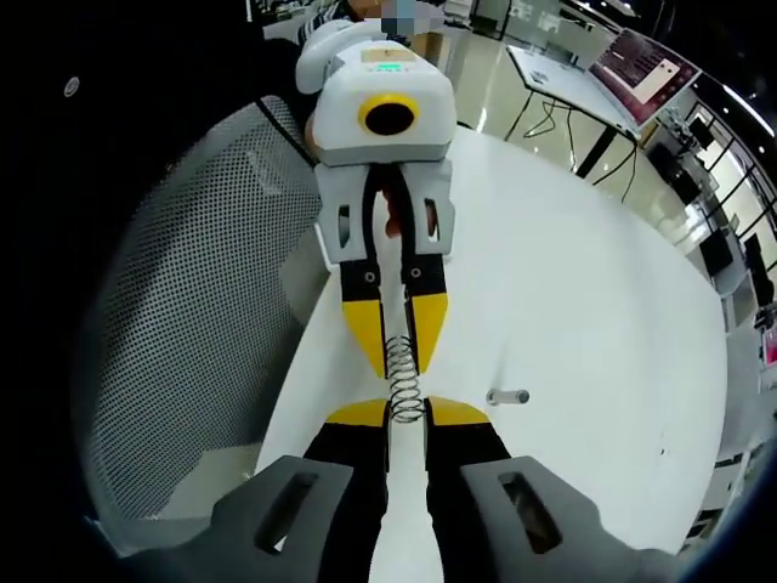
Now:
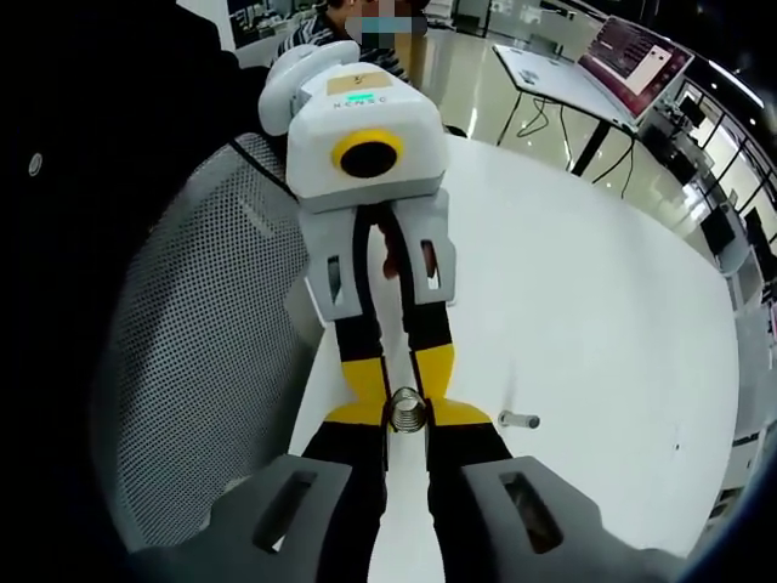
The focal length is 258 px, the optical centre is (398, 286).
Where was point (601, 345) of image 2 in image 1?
[593, 340]
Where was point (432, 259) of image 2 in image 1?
[434, 217]
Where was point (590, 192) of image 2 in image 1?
[592, 195]
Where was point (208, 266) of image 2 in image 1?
[212, 222]
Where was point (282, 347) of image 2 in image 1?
[276, 313]
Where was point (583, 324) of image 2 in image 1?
[576, 317]
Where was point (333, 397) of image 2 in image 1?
[323, 367]
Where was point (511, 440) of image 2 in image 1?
[500, 424]
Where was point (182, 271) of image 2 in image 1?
[187, 223]
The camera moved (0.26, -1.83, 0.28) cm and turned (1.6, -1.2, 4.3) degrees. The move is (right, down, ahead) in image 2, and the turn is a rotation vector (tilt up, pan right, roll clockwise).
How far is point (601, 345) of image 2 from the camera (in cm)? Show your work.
Same point in image 1: (593, 340)
Lens distortion: too large to triangulate
Depth ≈ 24.4 cm
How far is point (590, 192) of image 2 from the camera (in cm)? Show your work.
Same point in image 1: (592, 195)
Lens distortion: too large to triangulate
Depth ≈ 36.9 cm
